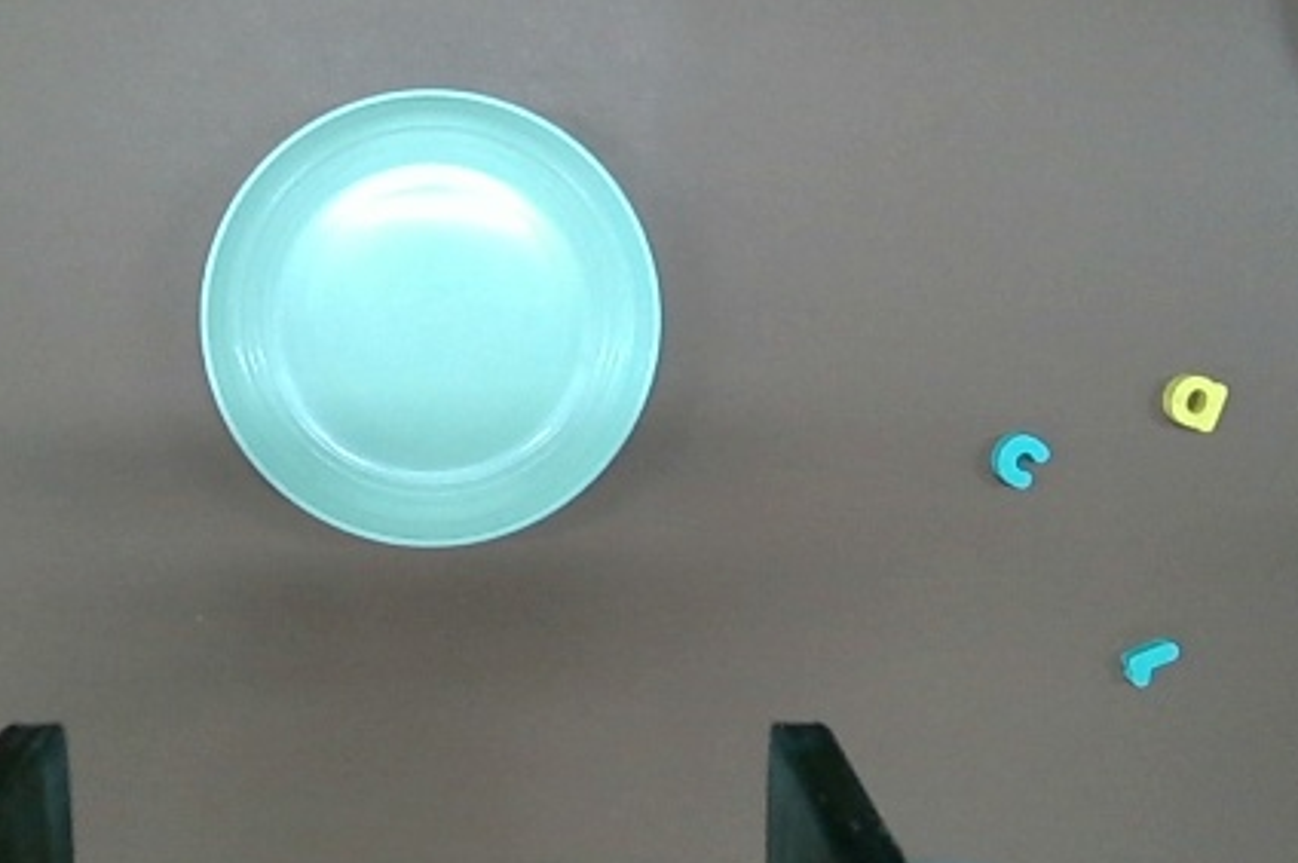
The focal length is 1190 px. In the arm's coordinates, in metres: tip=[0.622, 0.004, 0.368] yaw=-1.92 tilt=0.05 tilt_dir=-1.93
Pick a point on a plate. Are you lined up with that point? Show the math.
Plate: at (430, 289)
Spot straight below the gripper: (434, 368)
Offset right in the picture ≈ -0.001 m
Offset up in the picture ≈ 0.036 m
Picture right, in the arm's axes = (cos(yaw), sin(yaw)) = (cos(-1.92), sin(-1.92)) = (-0.342, -0.940)
Picture up, in the arm's axes = (-sin(yaw), cos(yaw)) = (0.940, -0.342)
Move = offset right · picture right + offset up · picture up = -0.001 · (-0.342, -0.940) + 0.036 · (0.940, -0.342) = (0.034, -0.011) m
Goal = tip + move = (0.622, 0.004) + (0.034, -0.011) = (0.656, -0.007) m
Distance to move = √(0.034² + (-0.011)²) = 0.036 m
Lined up (within 0.02 m)? 0.036 ≥ 0.02, so no
